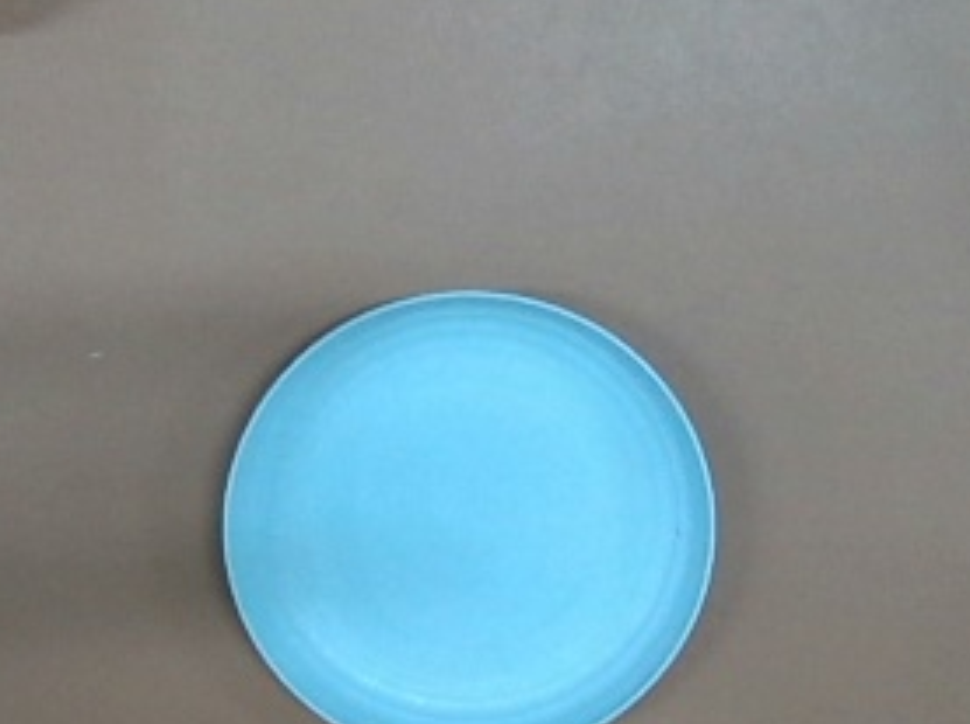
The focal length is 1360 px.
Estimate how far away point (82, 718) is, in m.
0.600
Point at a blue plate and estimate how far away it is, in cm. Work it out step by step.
Location: (474, 522)
Opposite edges: (222, 528), (716, 528)
Size in the image = 716 - 222 = 494 px
True size ≈ 20.5 cm
Depth = focal length · true size / size in the image = 1360 · 20.5 / 494 = 56.4 cm
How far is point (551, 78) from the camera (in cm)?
53.5
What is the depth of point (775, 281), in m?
0.550
